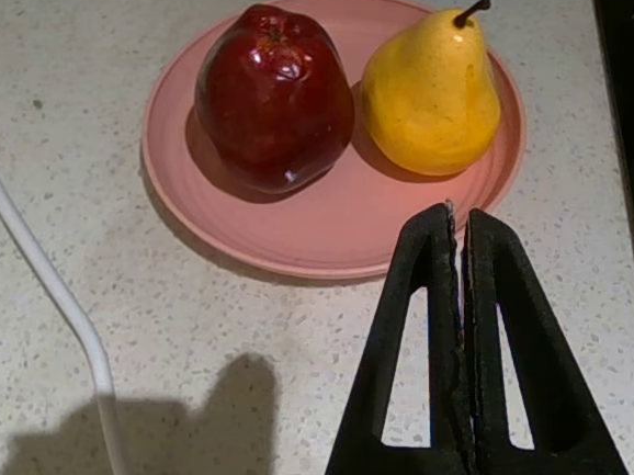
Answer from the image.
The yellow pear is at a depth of 0.313 m.
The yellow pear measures 0.061 m across.
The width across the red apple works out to 0.065 m.
